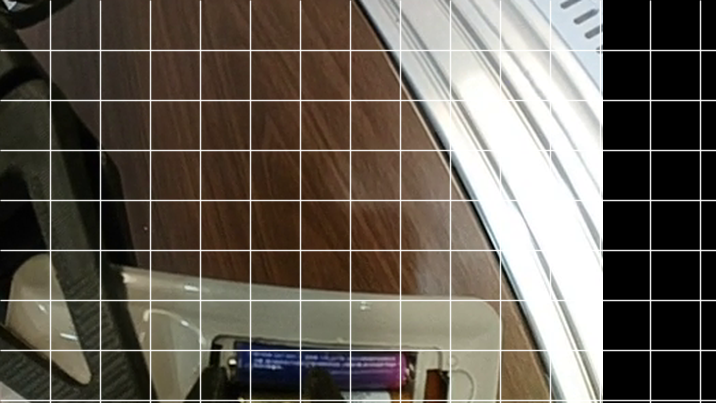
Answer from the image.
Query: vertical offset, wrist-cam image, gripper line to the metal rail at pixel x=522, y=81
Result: Up by 0.030 m
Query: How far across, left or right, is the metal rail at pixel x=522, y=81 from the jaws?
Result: Right by 0.138 m
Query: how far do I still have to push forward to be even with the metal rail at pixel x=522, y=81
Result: Around 0.152 m
